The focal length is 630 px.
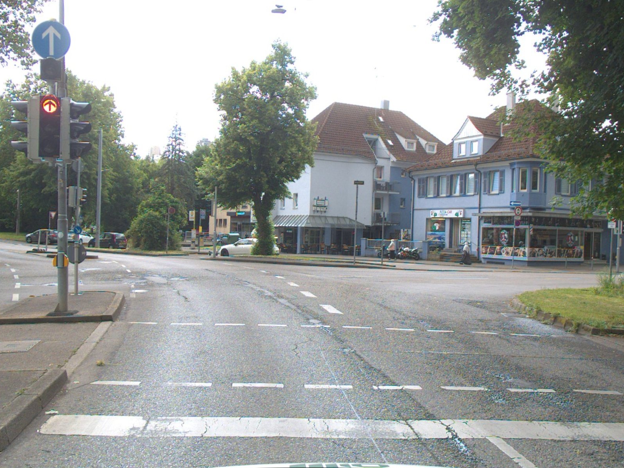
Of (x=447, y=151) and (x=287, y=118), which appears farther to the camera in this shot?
(x=447, y=151)

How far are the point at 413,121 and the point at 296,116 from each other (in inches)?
1385

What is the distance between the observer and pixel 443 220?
183 ft

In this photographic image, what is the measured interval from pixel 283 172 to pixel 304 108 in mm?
5436

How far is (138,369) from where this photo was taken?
6.79 metres

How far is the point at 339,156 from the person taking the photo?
57671mm

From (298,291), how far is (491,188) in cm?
3391

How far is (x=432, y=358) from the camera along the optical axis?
786 centimetres

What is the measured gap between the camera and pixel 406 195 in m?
61.7

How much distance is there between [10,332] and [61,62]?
3923 mm

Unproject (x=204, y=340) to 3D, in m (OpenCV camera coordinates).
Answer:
(-1.48, 1.41, 8.72)

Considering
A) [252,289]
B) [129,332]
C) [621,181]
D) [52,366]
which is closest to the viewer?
[52,366]

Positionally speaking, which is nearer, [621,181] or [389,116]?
[621,181]

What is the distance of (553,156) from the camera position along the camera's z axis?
15.3 metres

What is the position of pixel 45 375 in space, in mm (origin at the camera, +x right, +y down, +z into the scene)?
(-2509, 1268, 5904)

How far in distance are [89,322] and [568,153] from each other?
35.9ft

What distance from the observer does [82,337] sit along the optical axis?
8.66 m

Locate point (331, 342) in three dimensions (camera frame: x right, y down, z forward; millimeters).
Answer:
(273, 1443, 8812)

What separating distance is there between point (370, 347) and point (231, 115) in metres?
28.2

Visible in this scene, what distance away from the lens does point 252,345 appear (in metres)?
8.45

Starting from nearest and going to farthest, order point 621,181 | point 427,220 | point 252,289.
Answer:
point 621,181 → point 252,289 → point 427,220

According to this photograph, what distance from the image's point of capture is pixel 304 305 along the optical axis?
13.3 m

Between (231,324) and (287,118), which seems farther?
(287,118)
